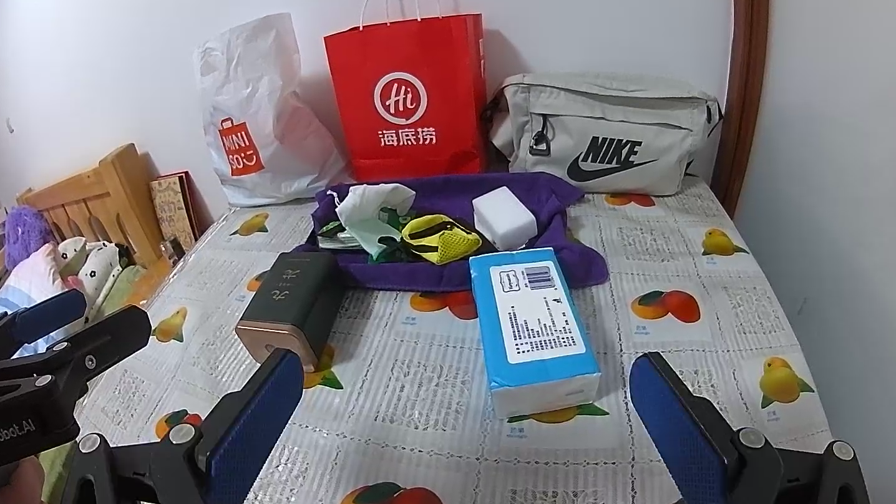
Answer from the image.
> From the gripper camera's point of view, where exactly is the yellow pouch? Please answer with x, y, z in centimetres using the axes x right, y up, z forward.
(-3.4, 0.4, 42.5)
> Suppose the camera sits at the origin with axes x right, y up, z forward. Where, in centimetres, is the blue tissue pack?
(5.6, -8.7, 29.5)
